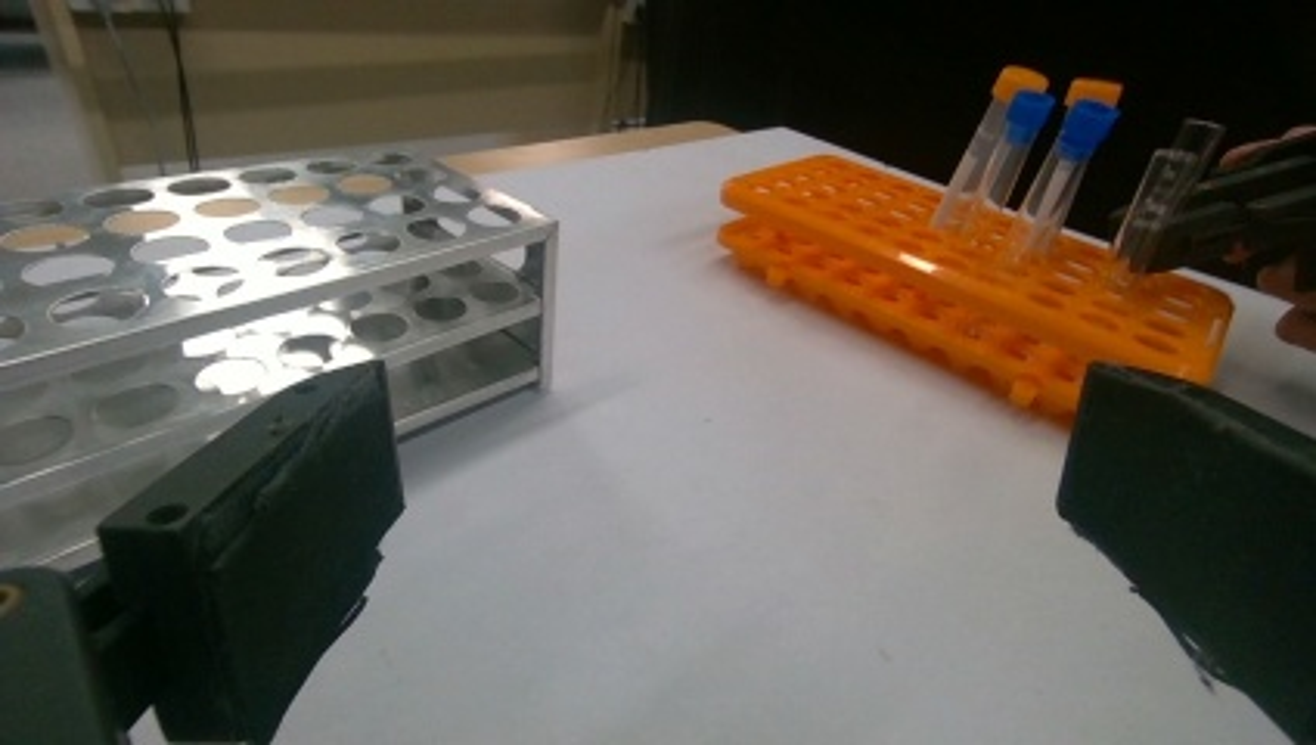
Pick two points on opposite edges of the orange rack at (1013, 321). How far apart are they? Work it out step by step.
Real size ≈ 23.0 cm
Opposite edges: (729, 207), (1208, 380)
Apparent size = √((1208 − 729)² + (380 − 207)²) = 509 px
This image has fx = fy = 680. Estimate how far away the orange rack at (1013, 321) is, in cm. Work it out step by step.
Depth = focal length × real size ÷ apparent size = 680 × 23.0 ÷ 509 = 30.7 cm
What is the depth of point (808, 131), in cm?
143.0
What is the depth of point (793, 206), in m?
0.36
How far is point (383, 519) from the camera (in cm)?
8.4
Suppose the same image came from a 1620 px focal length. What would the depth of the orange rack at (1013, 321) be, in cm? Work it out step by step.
Depth = focal length × real size ÷ apparent size = 1620 × 23.0 ÷ 509 = 73.2 cm
